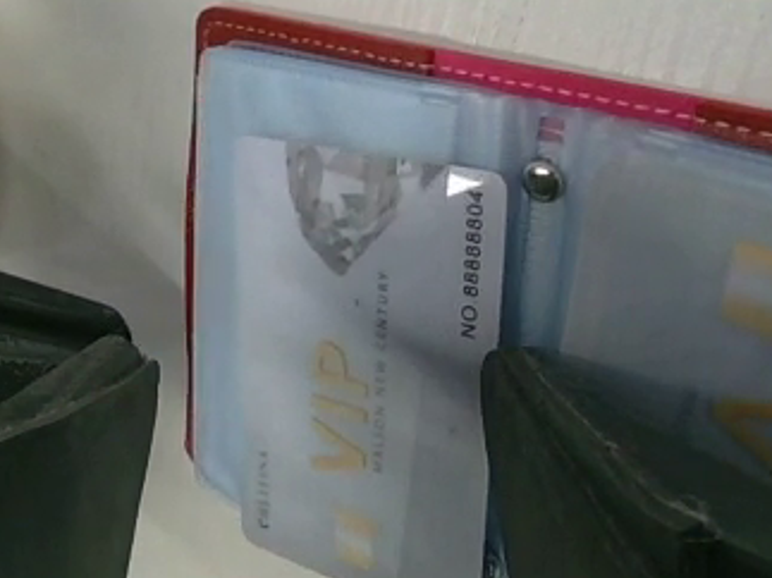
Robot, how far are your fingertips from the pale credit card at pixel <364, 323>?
Approximately 1.6 centimeters
